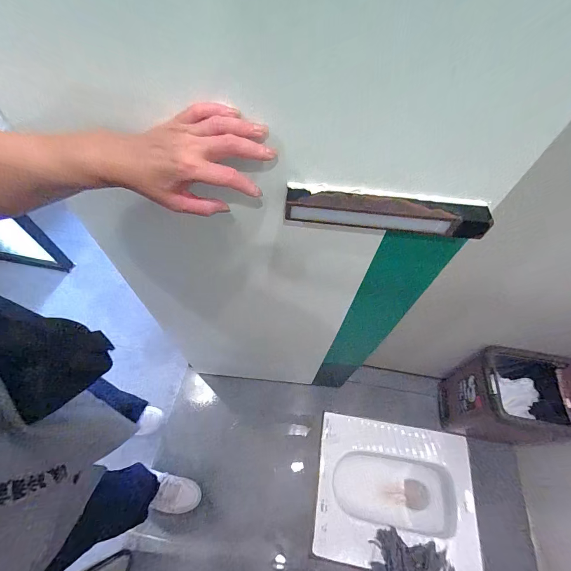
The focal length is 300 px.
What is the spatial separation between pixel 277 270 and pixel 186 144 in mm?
276

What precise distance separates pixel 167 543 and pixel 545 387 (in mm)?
1244

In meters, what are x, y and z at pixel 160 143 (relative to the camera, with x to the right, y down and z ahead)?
(-0.122, -0.139, 0.290)

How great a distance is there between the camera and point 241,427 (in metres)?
1.102

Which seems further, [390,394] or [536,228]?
[390,394]

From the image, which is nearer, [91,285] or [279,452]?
[279,452]

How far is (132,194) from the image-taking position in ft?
1.271

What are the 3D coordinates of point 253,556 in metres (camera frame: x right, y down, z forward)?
(-0.097, 0.826, 0.904)

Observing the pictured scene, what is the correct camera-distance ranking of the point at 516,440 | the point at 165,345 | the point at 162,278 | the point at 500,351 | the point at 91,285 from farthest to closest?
the point at 91,285, the point at 165,345, the point at 516,440, the point at 500,351, the point at 162,278

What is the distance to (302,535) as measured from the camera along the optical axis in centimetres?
92.8

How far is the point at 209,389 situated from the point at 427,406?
0.826 m

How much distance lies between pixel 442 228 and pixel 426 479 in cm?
105.2

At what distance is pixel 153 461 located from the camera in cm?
103.6

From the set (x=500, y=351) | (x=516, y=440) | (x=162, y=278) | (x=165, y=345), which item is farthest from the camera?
(x=165, y=345)

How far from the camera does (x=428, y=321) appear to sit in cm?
90.1

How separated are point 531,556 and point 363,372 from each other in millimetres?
669

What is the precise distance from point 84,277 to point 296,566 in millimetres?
1476

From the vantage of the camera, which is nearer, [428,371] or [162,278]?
[162,278]

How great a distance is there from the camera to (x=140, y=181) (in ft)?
0.978

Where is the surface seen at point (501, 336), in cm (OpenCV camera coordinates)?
(61.2, 14.4, 84.1)

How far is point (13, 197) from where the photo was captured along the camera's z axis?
0.960ft

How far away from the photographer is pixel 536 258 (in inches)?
25.88

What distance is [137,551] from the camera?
86.6 centimetres
